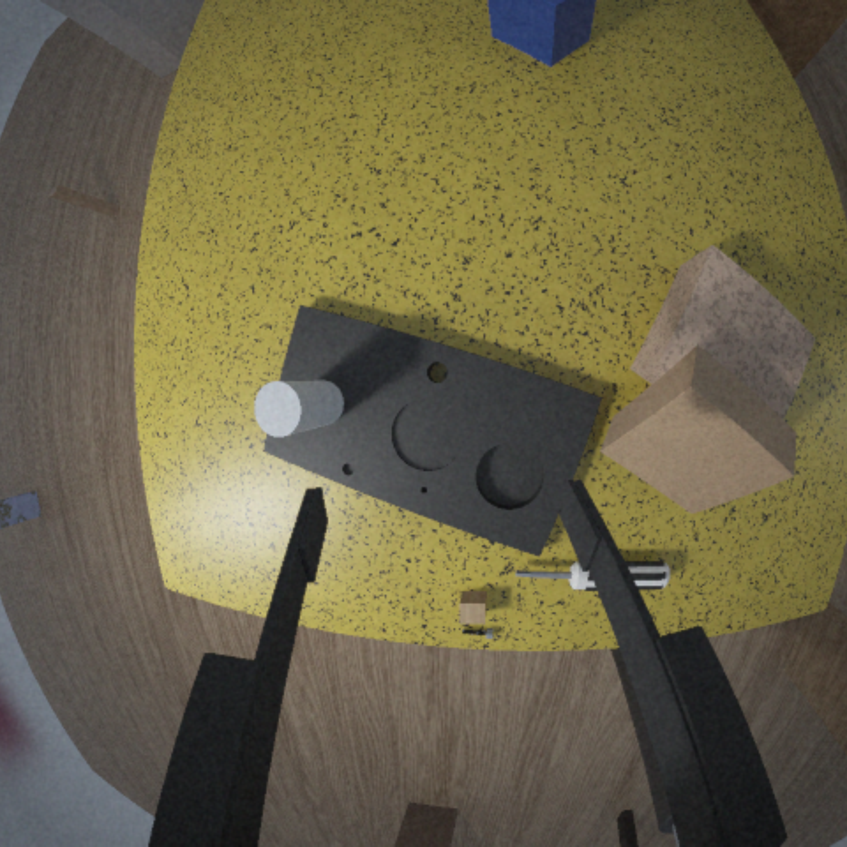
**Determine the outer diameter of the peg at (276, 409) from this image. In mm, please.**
32 mm.

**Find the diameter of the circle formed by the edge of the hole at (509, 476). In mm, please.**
45 mm.

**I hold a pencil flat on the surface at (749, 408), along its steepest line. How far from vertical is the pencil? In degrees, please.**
56 degrees.

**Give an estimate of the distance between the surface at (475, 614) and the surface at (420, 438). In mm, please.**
135 mm.

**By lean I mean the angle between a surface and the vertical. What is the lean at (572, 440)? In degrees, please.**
90 degrees.

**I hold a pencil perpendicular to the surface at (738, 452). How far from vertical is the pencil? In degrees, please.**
56 degrees.

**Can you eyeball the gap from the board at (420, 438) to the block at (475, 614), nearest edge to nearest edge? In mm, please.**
46 mm.

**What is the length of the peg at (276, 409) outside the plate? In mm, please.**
62 mm.

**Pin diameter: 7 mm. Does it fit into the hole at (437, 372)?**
Yes.

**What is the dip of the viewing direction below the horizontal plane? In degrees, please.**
77 degrees.

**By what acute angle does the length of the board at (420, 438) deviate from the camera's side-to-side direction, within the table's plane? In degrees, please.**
18 degrees.

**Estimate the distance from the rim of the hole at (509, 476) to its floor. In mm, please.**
9 mm.

